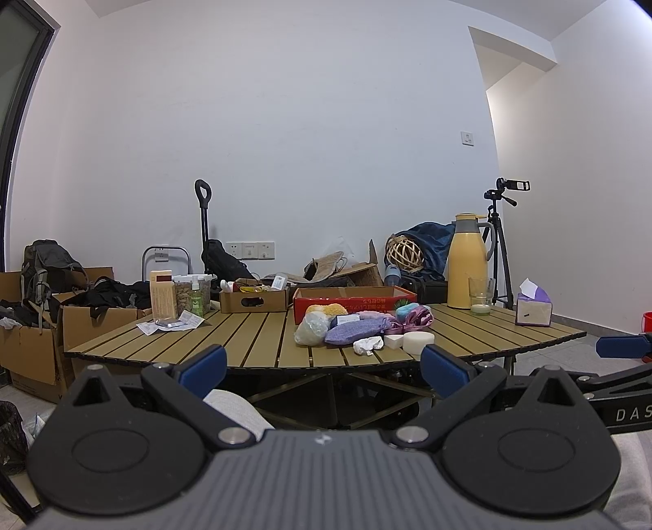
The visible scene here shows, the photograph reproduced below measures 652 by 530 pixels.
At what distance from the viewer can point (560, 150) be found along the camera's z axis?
1943mm

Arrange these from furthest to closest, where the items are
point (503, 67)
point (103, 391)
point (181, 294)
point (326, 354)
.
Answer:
point (503, 67) > point (181, 294) > point (326, 354) > point (103, 391)

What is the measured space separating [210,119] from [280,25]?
2.715 feet

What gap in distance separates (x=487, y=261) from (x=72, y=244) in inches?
86.39

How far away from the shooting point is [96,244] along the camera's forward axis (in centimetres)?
145.4

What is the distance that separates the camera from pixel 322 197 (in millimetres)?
1577

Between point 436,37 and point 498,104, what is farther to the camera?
point 498,104

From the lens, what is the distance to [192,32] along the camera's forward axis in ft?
4.703

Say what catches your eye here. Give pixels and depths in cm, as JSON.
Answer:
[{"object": "purple pouch", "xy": [353, 330], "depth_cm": 60.5}, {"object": "yellow plush", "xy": [328, 310], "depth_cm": 73.3}, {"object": "red cardboard tray", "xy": [355, 300], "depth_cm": 78.7}, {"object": "tripod", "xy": [503, 245], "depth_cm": 134.7}, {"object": "purple tissue box", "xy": [533, 309], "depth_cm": 63.1}, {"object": "small cardboard box", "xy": [254, 300], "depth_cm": 95.8}]

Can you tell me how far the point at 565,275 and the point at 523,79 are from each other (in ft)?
6.751

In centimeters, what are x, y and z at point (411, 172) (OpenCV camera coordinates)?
(49.0, -56.3, 161.2)

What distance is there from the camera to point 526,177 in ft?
8.013

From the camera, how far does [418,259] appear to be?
56.93 inches

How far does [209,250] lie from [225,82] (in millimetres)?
1047

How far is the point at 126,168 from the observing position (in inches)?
57.08

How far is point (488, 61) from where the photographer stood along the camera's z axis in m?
2.243

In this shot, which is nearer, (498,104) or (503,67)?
(503,67)

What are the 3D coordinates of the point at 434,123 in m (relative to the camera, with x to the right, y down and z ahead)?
(0.666, -0.904, 1.614)
